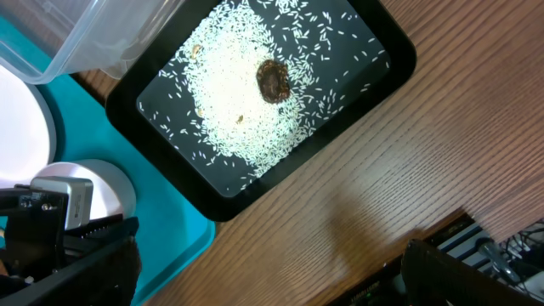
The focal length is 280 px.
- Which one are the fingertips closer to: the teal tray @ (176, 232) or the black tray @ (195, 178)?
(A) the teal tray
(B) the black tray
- B
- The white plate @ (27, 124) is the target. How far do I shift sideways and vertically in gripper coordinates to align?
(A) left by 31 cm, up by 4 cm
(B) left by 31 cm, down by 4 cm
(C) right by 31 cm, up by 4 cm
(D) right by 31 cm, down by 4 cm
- B
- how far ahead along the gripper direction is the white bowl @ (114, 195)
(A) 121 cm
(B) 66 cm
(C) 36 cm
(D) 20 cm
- D
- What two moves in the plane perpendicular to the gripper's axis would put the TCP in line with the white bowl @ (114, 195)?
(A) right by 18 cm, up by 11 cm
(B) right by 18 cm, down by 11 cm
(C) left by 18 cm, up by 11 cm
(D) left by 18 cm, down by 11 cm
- D
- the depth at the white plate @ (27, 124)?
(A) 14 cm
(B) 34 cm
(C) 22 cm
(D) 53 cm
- B
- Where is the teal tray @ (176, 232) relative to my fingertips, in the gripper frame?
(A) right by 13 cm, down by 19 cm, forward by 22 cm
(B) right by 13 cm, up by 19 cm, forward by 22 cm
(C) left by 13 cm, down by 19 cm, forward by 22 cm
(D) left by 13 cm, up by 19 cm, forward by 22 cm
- C
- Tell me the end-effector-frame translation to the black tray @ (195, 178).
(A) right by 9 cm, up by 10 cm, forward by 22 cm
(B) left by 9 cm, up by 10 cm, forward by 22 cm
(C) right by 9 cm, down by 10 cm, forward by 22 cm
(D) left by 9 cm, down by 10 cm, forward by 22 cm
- D
